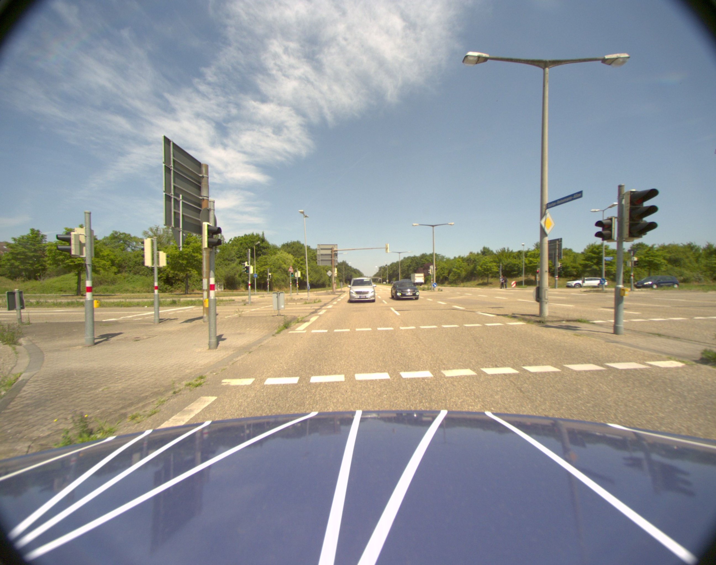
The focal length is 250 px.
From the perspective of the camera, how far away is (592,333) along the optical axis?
7212mm

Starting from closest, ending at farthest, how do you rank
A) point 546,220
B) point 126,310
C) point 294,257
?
1. point 546,220
2. point 126,310
3. point 294,257

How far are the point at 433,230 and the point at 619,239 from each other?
28.1m

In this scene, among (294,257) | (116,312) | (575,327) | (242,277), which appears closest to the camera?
(575,327)

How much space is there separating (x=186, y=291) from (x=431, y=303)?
3221 centimetres

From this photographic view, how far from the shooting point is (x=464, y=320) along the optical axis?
32.7 ft

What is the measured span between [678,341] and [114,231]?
215ft

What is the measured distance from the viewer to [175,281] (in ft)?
125

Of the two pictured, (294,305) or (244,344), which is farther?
(294,305)

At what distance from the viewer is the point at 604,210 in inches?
868

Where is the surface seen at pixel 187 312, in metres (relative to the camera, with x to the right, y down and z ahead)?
(-10.29, 1.63, 15.03)

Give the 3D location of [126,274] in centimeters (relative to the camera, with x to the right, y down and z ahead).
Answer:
(-3583, -161, 3865)

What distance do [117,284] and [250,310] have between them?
1331 inches

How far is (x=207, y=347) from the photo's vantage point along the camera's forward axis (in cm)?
671

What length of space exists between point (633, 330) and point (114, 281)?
51.4m

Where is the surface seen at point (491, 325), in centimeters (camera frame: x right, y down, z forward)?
(457, 139, 868)

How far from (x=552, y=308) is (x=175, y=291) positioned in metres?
44.7

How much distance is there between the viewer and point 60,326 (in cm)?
1059

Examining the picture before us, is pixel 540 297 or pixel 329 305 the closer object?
pixel 540 297

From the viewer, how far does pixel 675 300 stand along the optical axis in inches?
573

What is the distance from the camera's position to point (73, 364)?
18.3 ft

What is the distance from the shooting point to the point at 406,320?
10.4m

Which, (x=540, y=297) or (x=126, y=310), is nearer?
(x=540, y=297)
